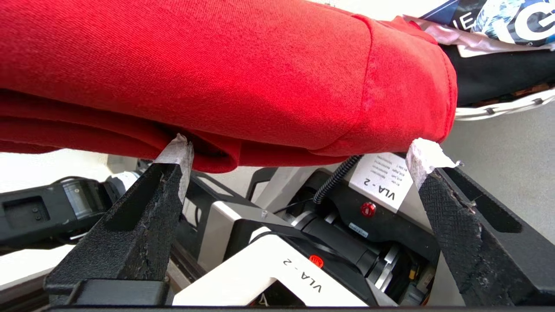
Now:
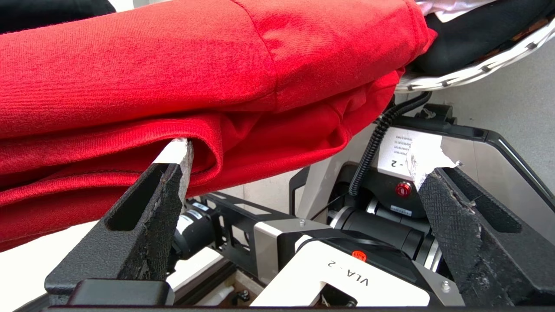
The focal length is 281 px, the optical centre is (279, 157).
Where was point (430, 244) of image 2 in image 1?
[382, 268]
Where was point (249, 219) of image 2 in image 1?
[208, 196]
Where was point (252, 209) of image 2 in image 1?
[214, 187]
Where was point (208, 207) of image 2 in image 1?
hidden
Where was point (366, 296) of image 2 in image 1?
[315, 303]
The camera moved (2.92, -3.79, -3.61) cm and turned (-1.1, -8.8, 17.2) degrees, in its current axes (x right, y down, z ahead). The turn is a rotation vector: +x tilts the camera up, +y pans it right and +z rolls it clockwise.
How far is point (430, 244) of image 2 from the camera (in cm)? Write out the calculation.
In image 1: (382, 268)
Lens distortion: small
Corrected for the turn = (382, 268) rotated by (1.1, 8.8, -17.2) degrees = (463, 226)
Shift in x = 463 - 430 = 33 px
Pixels from centre = 463 - 279 = 184 px
Depth = (focal length * move right - pixels from centre * move ahead) / shift = (281 * 2.92 - 184 * (-3.61)) / 33 = (820.52 - (-664.24)) / 33 = 1484.76 / 33 = 45.0 cm
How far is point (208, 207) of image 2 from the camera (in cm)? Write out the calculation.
In image 1: hidden, so can't triangulate
Depth by eye ~ 56.2 cm
